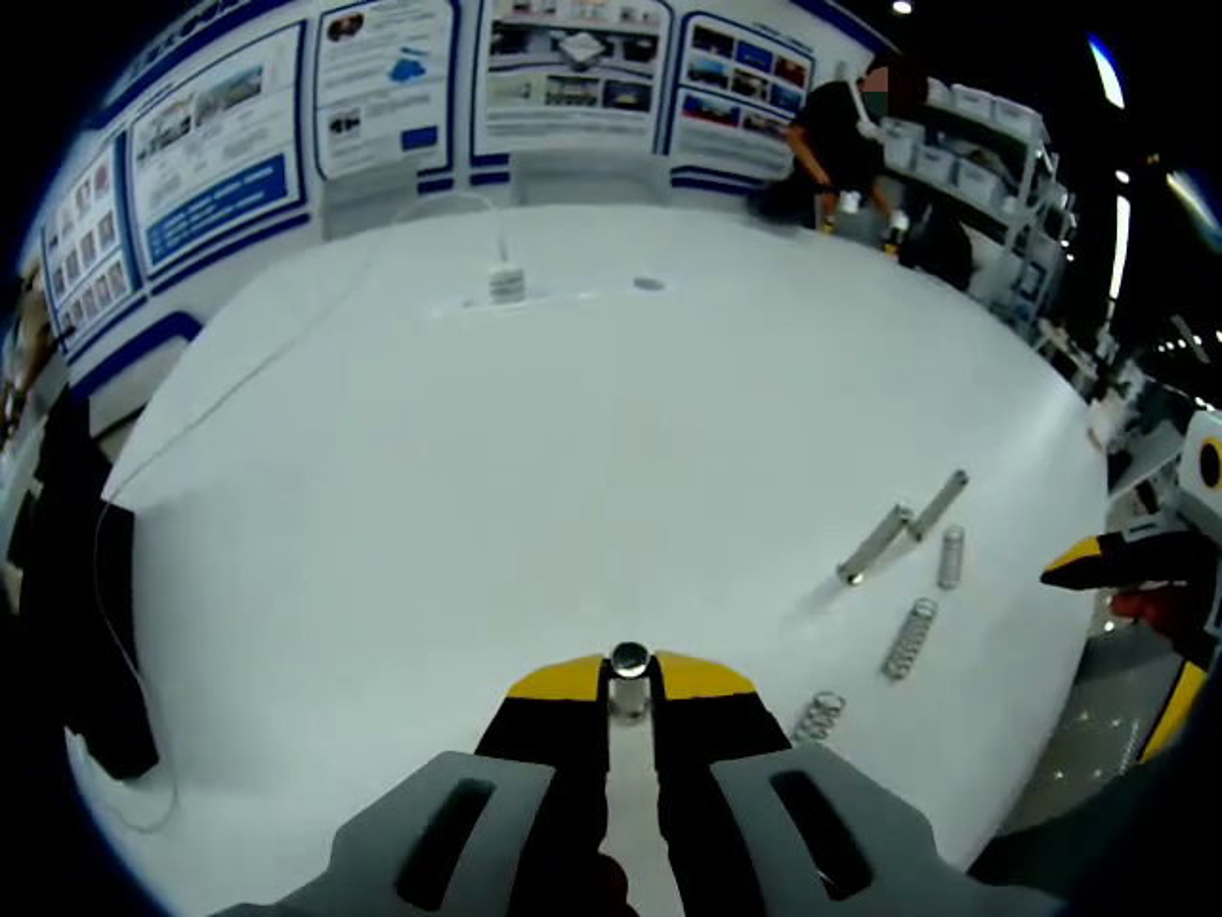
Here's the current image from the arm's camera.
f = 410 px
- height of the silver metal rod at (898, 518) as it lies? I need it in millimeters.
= 58
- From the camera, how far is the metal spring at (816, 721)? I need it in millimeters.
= 139
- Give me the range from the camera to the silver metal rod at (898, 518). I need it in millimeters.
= 156
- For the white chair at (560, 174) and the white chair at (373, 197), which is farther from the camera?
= white chair at (373, 197)
